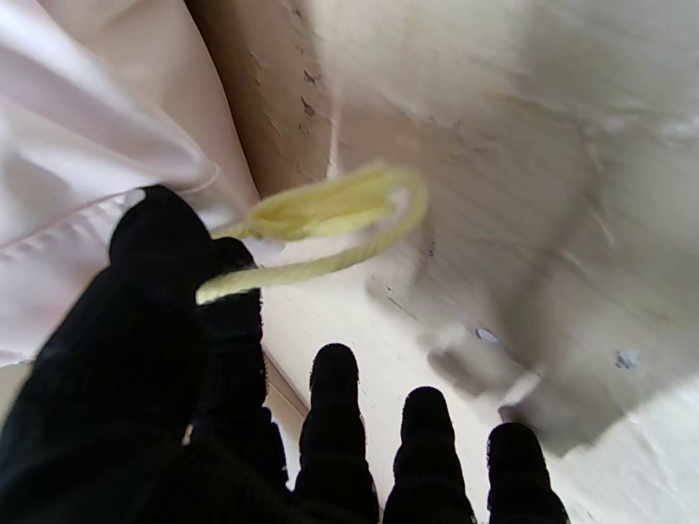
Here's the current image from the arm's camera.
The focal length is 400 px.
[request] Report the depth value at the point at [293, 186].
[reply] 21.4 centimeters.
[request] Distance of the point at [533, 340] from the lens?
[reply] 12.5 centimeters.
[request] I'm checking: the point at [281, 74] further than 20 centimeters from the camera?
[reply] Nope.
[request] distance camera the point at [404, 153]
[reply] 13.3 centimeters.
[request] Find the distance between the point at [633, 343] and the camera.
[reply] 9.8 centimeters.
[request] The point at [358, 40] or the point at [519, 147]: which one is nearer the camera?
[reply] The point at [519, 147].
